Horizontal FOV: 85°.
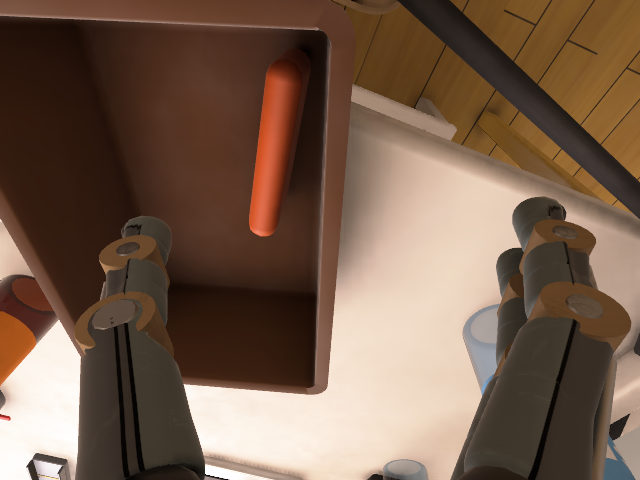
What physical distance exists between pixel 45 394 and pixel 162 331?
512 mm

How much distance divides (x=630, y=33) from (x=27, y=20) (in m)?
1.119

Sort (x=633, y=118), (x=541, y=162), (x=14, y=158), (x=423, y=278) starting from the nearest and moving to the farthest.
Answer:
(x=14, y=158)
(x=423, y=278)
(x=541, y=162)
(x=633, y=118)

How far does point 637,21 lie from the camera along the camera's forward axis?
781 millimetres

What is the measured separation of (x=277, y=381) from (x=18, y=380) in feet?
1.313

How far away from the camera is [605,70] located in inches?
33.05

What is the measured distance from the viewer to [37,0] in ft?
0.390

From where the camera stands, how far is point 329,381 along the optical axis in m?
0.388

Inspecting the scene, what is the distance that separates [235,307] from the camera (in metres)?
0.294

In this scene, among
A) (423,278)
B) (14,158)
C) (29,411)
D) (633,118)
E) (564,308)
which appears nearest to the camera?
(564,308)

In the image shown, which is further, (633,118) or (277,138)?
(633,118)

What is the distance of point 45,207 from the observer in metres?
0.189

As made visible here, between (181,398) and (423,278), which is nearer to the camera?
(181,398)

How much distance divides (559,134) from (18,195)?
29.7cm

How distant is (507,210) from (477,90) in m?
0.774

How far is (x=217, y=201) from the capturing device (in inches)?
10.17

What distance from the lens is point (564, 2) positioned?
770 millimetres

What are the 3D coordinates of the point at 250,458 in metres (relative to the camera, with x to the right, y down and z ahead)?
(-0.102, 0.322, 0.512)

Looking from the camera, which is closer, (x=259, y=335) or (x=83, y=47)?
(x=83, y=47)

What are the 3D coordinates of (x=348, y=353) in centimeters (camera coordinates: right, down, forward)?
(2.9, 11.7, 35.7)

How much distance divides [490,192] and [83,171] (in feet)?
0.876

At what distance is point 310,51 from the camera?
0.648 feet

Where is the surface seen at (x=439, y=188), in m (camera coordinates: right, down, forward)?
(0.085, -0.036, 0.246)
